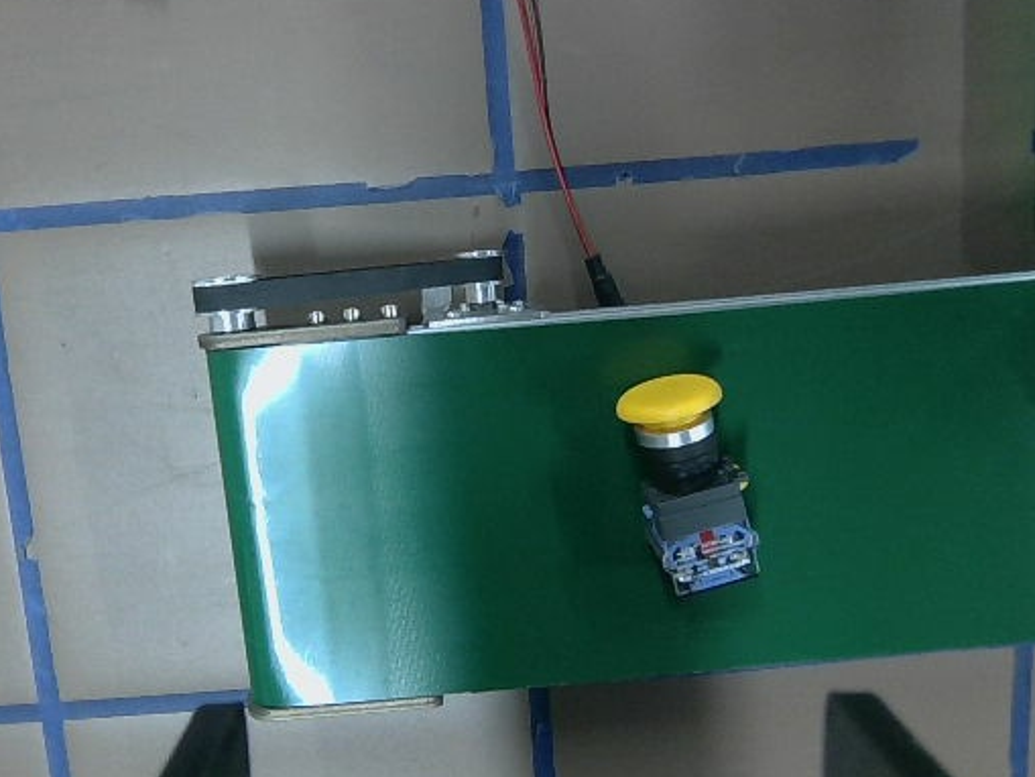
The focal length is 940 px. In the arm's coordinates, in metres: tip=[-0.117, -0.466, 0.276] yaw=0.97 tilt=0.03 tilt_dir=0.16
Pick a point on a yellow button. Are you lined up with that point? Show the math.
Yellow button: pixel (663, 405)
Where the gripper would land: (480, 456)
Offset right in the picture ≈ 0.068 m
Offset up in the picture ≈ 0.021 m
Picture right, in the arm's axes = (cos(yaw), sin(yaw)) = (cos(0.97), sin(0.97)) = (0.565, 0.825)
Picture up, in the arm's axes = (-sin(yaw), cos(yaw)) = (-0.825, 0.565)
Move = offset right × picture right + offset up × picture up = 0.068 × (0.565, 0.825) + 0.021 × (-0.825, 0.565) = (0.021, 0.068) m
Goal = tip + move = (-0.117, -0.466) + (0.021, 0.068) = (-0.096, -0.398) m
Length of the move = √(0.021² + 0.068²) = 0.071 m
Lined up (within 0.02 m)? 0.071 ≥ 0.02, so no
